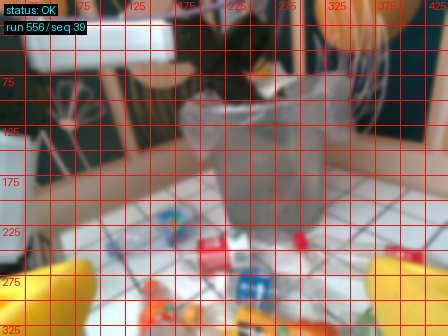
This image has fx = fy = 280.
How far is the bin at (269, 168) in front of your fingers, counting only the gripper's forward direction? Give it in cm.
36.3
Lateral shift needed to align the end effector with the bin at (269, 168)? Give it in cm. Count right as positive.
7.6
